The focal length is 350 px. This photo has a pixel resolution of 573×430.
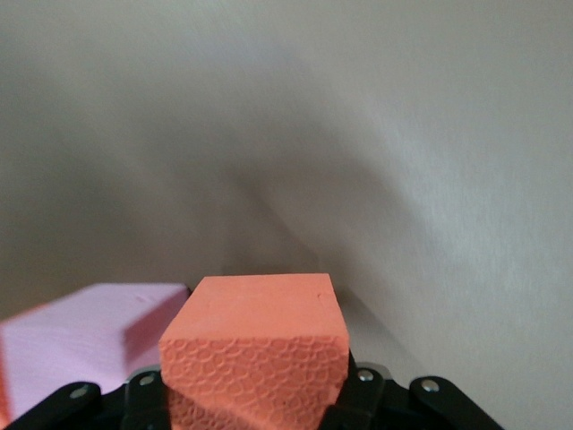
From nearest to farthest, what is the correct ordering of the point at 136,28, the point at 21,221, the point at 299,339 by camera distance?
1. the point at 299,339
2. the point at 136,28
3. the point at 21,221

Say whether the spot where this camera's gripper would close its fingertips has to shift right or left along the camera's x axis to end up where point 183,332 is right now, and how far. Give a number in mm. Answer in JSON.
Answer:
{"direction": "left", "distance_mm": 24}

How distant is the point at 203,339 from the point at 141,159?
0.416ft

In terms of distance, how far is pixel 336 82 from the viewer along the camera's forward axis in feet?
0.57

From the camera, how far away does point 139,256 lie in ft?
0.67

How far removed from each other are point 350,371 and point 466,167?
112mm

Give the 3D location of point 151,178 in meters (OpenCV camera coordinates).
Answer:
(-0.078, -0.022, 0.198)

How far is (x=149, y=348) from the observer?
160 millimetres

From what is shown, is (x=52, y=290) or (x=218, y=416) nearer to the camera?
(x=218, y=416)

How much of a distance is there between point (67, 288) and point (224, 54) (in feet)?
0.56

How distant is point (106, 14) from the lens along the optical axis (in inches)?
7.57

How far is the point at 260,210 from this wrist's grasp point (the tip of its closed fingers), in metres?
0.07

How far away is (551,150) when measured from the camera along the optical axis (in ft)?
0.52

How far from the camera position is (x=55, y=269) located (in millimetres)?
217

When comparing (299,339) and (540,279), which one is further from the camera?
(540,279)

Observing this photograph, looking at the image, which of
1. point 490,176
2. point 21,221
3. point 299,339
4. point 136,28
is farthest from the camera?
point 21,221

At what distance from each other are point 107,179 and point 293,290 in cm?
13.2

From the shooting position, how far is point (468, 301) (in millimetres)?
173

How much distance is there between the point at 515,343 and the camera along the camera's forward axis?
17.1cm

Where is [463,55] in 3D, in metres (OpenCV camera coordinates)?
(0.082, -0.076, 0.161)

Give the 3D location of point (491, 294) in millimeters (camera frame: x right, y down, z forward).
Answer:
(101, 39, 170)

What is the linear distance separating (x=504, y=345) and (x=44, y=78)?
29.4 cm

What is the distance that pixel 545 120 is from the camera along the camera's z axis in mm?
158

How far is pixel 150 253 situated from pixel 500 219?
0.19 meters

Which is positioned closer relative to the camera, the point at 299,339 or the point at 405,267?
the point at 299,339

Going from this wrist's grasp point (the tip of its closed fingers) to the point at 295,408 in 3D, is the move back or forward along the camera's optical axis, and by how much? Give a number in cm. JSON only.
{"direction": "back", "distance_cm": 5.1}

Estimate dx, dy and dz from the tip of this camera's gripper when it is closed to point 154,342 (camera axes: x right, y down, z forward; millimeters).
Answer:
(-53, 0, 0)
